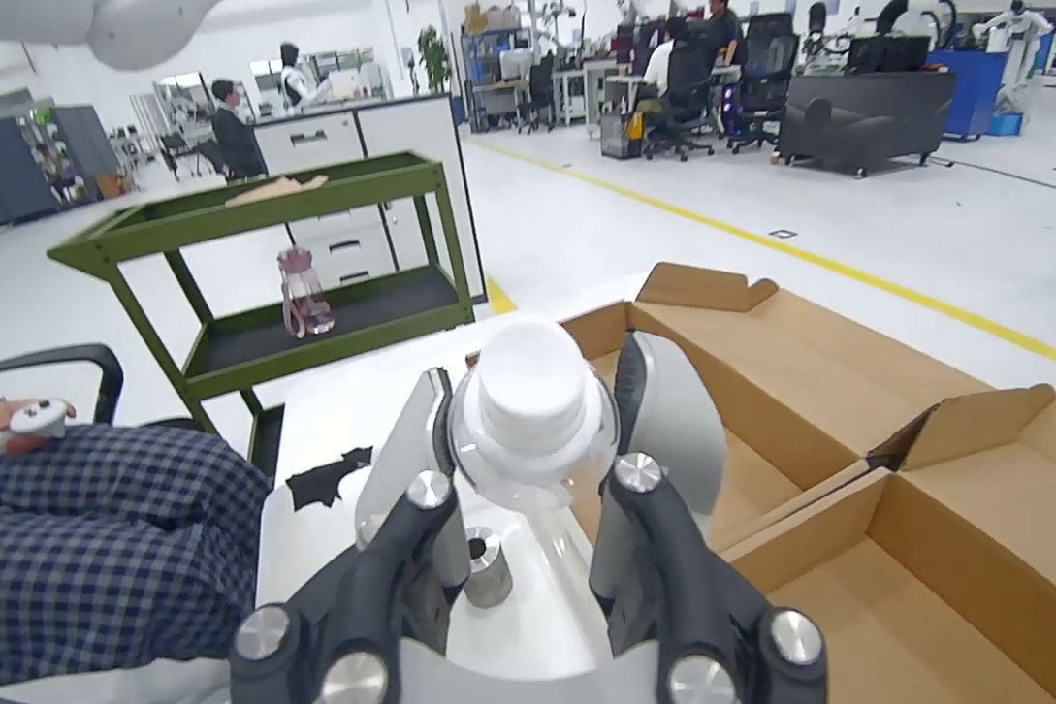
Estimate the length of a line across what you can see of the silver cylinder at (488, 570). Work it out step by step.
Physical span ~ 6.1 cm
Opposite edges: (488, 528), (488, 608)
Span in the image = 608 - 528 = 80 px
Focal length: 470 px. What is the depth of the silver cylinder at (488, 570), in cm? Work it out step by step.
Distance from the camera = focal length * physical span / span in the image = 470 * 6.1 / 80 = 35.8 cm
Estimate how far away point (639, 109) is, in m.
4.46
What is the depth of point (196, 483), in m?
0.64
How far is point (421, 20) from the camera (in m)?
5.72
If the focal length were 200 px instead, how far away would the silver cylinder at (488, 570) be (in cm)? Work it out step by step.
Distance from the camera = focal length * physical span / span in the image = 200 * 6.1 / 80 = 15.2 cm
